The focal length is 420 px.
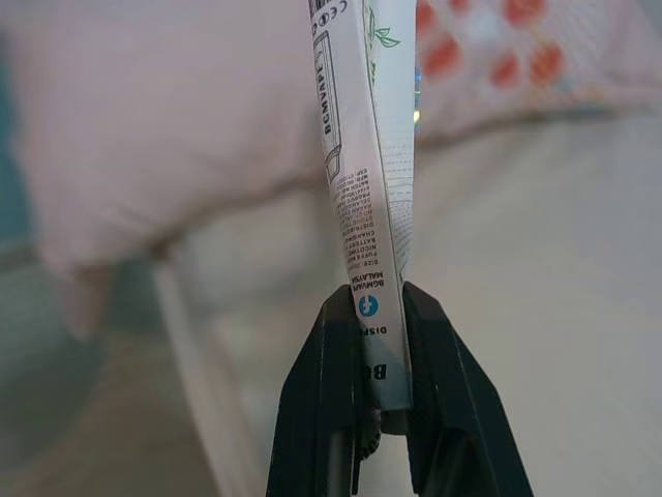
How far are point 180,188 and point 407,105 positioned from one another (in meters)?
0.184

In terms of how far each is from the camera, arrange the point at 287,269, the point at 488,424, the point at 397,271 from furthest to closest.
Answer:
the point at 287,269
the point at 397,271
the point at 488,424

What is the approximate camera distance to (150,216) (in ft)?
0.837

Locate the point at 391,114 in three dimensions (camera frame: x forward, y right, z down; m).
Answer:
(0.103, 0.015, -0.033)

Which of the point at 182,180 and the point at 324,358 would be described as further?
the point at 182,180

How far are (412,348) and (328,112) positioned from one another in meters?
0.058

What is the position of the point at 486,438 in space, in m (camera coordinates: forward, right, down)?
(0.064, 0.024, 0.030)

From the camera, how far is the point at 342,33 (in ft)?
0.331

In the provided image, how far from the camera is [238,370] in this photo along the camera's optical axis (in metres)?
0.278

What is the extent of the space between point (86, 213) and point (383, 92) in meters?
0.212

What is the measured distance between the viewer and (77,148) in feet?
0.764

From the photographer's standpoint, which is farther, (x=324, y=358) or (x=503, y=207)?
(x=503, y=207)

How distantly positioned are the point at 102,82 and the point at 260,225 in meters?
0.136

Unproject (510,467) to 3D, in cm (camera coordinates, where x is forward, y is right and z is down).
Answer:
(6.1, 2.6, 3.3)

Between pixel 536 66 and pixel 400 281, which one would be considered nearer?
pixel 400 281

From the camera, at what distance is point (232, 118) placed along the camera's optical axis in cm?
24.5

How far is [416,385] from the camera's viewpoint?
7.8cm

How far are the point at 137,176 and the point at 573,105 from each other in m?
0.418

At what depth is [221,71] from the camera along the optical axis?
0.237 meters

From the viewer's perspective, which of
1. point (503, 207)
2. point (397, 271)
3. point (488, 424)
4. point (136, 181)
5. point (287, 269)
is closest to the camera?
point (488, 424)

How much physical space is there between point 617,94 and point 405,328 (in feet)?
1.552

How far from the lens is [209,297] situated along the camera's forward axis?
29.8 centimetres

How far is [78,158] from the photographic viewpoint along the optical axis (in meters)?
0.234
